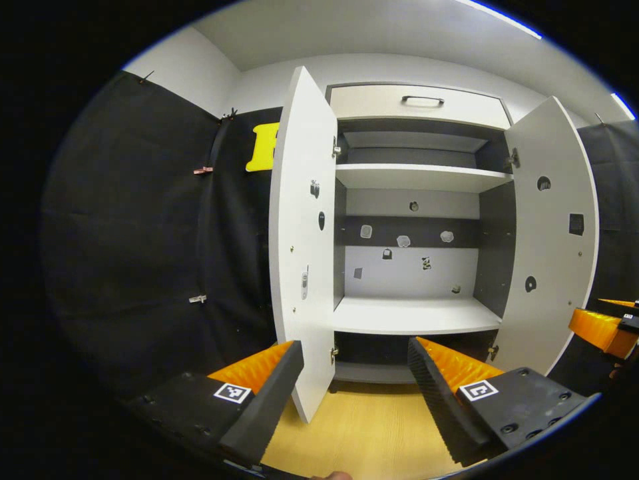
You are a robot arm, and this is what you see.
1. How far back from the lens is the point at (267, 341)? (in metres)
0.90
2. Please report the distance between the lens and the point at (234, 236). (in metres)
0.90
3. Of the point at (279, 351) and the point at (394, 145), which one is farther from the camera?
point at (394, 145)
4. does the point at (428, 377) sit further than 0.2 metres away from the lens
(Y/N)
N.
